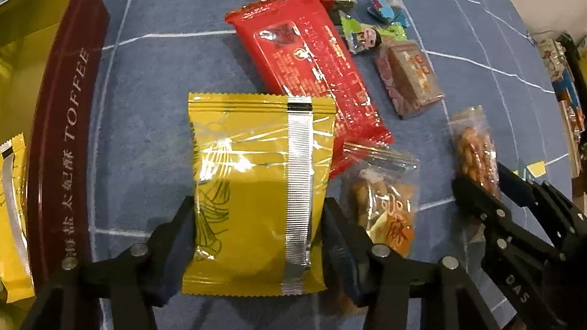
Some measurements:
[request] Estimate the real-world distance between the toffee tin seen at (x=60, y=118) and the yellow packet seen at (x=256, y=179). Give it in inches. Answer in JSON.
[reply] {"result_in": 4.1}
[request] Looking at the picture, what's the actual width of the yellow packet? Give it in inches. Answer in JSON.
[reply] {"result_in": 2.2}
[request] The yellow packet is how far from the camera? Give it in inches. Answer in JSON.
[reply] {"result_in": 4.1}
